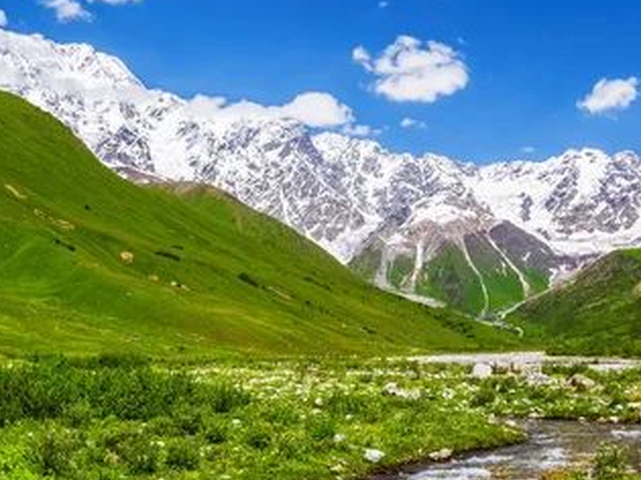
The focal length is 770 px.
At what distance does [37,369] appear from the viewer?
98.6ft

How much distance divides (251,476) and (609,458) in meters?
9.77

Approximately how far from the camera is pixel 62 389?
27.4 m

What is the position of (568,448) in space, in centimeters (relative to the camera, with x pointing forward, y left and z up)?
(2658, -883, -743)

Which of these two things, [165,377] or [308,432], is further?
[165,377]

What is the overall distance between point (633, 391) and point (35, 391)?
102 ft

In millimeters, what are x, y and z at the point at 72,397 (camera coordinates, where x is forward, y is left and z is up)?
(26721, 8689, -5556)

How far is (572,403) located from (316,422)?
1621 cm

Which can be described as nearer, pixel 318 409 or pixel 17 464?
pixel 17 464

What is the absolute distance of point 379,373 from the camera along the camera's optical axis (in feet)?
186

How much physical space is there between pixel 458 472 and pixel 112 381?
13.8 meters

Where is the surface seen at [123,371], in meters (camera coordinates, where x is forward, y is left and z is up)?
(33.39, 8.62, -5.78)

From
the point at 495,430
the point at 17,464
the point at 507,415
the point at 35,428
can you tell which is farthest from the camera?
the point at 507,415

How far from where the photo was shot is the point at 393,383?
43979 mm

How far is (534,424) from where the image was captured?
33.3 m

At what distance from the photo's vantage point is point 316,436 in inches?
978

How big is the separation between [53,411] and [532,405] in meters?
22.9

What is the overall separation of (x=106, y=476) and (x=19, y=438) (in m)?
4.06

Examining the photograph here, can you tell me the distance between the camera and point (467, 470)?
23.1m

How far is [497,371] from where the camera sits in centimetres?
5457

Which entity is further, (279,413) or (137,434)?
(279,413)

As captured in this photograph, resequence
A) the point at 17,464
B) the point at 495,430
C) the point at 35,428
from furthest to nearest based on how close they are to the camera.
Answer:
1. the point at 495,430
2. the point at 35,428
3. the point at 17,464

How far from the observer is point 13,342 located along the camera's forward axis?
7181cm
